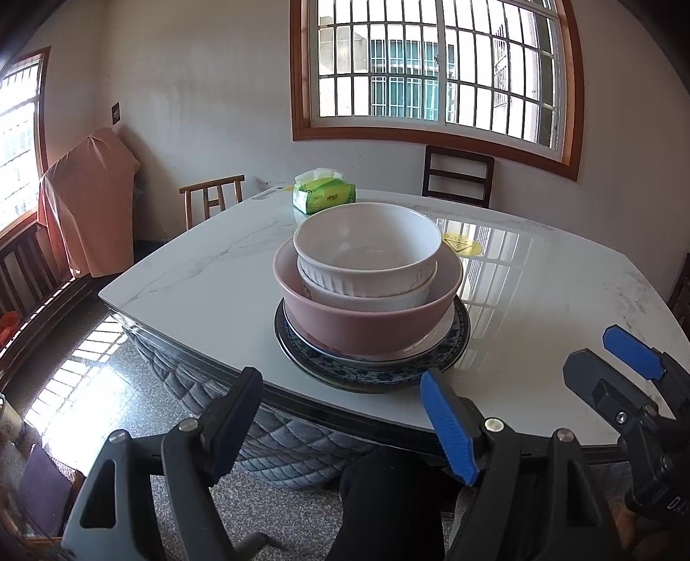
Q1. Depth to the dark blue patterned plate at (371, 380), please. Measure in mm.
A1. Approx. 198 mm

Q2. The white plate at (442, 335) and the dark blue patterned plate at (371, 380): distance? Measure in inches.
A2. Approx. 2.7 in

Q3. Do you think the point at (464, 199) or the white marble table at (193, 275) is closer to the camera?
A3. The white marble table at (193, 275)

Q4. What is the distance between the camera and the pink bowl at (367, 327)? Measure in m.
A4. Approx. 0.164 m

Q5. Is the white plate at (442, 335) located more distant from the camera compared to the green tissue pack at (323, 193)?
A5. No

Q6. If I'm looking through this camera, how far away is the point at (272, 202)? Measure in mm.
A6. Approx. 710 mm

